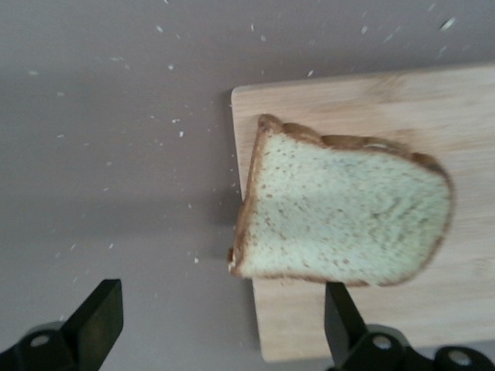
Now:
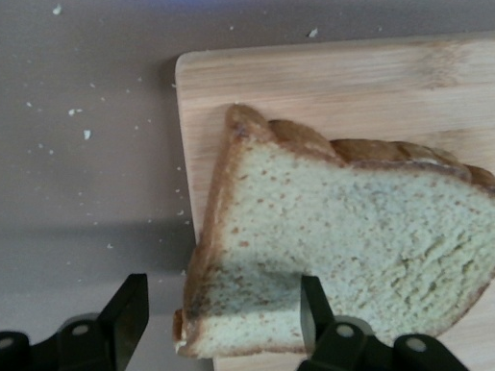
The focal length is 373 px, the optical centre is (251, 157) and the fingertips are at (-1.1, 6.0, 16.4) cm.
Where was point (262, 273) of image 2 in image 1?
[282, 217]
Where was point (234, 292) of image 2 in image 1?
[264, 229]
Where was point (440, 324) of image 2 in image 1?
[412, 268]
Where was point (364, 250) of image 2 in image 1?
[346, 204]
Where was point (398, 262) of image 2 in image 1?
[371, 216]
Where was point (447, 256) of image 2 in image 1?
[406, 213]
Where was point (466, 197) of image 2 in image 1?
[410, 170]
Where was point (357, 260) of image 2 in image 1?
[342, 212]
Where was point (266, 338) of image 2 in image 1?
[286, 266]
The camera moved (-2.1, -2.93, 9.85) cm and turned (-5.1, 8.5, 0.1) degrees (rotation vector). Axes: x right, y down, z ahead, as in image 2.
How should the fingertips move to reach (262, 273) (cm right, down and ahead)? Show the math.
Same point in image 1: (282, 217)
Lens distortion: small
With the camera's turn undone = (282, 217) rotated by (5.1, -8.5, -0.1) degrees = (227, 183)
Disparity in y = 183 - 273 = -90 px
Pixels from centre = 183 - 157 = 26 px
Depth = (focal length * move down - pixels from centre * move ahead) / disparity = (373 * (-2.93) - 26 * 9.85) / (-90) = (-1092.89 - 256.1) / (-90) = -1348.99 / (-90) = 15.0 cm
Right of the camera = (x - centre x) * depth / focal length = (262 - 251) * 15.0 / 373 = 0.4 cm
Down from the camera = (y - centre y) * depth / focal length = (273 - 157) * 15.0 / 373 = 4.7 cm
Offset = (right, down, depth) - fingertips = (0.4, 4.7, 15.0) - (-1.1, 6.0, 16.4) = (1.5, -1.3, -1.4) cm
Is that point where the fingertips would close? maybe
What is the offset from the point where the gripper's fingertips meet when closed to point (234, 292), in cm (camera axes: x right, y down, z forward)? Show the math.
Same point in image 1: (264, 229)
Lens distortion: small
With the camera's turn undone = (264, 229) rotated by (5.1, -8.5, -0.1) degrees = (209, 195)
Disparity in y = 195 - 292 = -97 px
Pixels from centre = 195 - 157 = 38 px
Depth = (focal length * move down - pixels from centre * move ahead) / disparity = (373 * (-2.93) - 38 * 9.85) / (-97) = (-1092.89 - 374.3) / (-97) = -1467.19 / (-97) = 15.1 cm
Right of the camera = (x - centre x) * depth / focal length = (234 - 251) * 15.1 / 373 = -0.7 cm
Down from the camera = (y - centre y) * depth / focal length = (292 - 157) * 15.1 / 373 = 5.5 cm
Offset = (right, down, depth) - fingertips = (-0.7, 5.5, 15.1) - (-1.1, 6.0, 16.4) = (0.4, -0.5, -1.3) cm
Is that point where the fingertips would close? yes
